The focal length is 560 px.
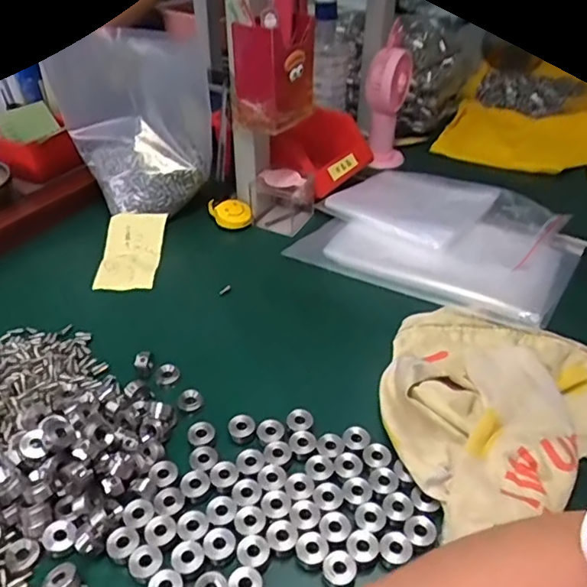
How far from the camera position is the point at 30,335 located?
0.504 m

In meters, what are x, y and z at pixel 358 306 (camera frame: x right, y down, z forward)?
(0.065, 0.013, 0.562)

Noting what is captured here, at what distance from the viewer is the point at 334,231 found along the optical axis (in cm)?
65.8

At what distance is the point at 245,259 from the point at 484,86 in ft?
2.454

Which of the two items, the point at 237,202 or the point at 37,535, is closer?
the point at 37,535

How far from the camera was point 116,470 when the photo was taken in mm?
371

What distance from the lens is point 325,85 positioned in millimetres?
825

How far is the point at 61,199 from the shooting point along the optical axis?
685mm

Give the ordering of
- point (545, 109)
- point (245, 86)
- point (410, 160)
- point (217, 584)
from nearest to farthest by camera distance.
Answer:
point (217, 584), point (245, 86), point (410, 160), point (545, 109)

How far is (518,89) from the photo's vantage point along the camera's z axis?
1.162 meters

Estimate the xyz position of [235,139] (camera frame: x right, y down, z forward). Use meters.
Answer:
(-0.066, -0.176, 0.640)

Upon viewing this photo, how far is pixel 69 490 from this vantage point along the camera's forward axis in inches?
14.28

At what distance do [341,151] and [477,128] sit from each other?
392mm

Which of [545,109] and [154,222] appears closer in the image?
[154,222]

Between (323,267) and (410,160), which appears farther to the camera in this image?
(410,160)

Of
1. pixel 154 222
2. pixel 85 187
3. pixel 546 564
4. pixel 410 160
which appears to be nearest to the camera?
pixel 546 564

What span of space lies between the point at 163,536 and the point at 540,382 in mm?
290

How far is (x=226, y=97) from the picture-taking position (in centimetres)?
60.7

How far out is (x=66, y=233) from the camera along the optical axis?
69.2 cm

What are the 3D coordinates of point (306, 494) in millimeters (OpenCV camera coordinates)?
(8, 133, 373)

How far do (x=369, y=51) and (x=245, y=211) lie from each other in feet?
1.251

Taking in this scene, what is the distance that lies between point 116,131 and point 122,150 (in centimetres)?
2.4

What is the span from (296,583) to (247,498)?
0.061 m
